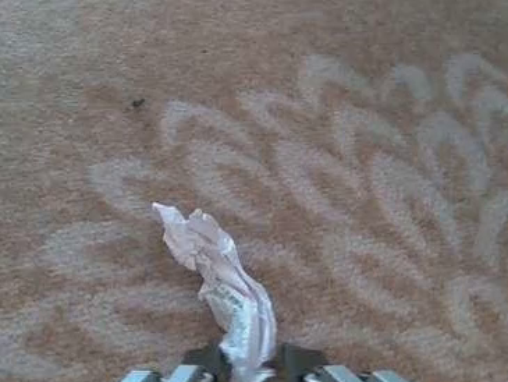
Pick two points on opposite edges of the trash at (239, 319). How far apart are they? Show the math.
Physical size: about 8.0 cm
Edges: (191, 214), (267, 379)
Size in pixels = sqrt((267 - 191)^2 + (379 - 214)^2) = 182 px
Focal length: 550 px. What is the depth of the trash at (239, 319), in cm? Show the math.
Depth = focal length * physical size / size in pixels = 550 * 8.0 / 182 = 24.2 cm
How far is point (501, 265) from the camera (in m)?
0.259
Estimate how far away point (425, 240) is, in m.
0.266
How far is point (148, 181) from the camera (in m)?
0.279
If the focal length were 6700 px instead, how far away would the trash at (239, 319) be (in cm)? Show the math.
Depth = focal length * physical size / size in pixels = 6700 * 8.0 / 182 = 294.5 cm
